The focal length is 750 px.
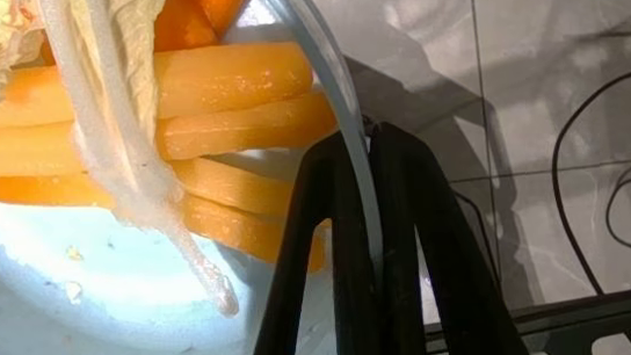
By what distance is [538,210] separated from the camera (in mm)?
1077

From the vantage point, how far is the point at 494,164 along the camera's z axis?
1.060m

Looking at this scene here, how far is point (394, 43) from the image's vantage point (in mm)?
1014

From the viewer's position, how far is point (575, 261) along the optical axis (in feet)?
3.609

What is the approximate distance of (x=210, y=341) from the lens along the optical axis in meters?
0.159

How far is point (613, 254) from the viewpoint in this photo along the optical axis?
42.87 inches

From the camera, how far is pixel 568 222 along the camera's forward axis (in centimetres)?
107.8

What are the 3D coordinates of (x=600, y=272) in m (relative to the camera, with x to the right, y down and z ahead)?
(0.419, 0.139, 1.102)

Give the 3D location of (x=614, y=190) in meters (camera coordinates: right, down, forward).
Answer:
(0.419, 0.019, 1.053)

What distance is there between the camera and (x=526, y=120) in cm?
103.2

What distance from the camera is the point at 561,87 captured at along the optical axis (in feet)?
3.320

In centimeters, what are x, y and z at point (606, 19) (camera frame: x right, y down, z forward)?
(37.7, -20.6, 97.5)
